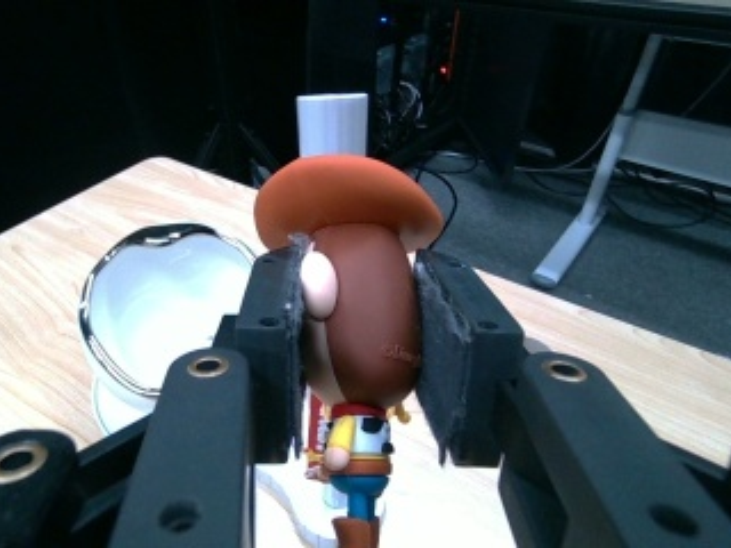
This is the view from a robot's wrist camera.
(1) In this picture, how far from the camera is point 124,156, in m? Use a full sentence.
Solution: Measured from the camera, point 124,156 is 1.191 metres away.
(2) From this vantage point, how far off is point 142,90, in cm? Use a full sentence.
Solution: Relative to the camera, point 142,90 sits at a depth of 117.7 centimetres.
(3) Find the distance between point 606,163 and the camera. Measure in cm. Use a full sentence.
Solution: The camera sees point 606,163 at a depth of 151.3 centimetres.
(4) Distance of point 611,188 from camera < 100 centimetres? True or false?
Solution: false
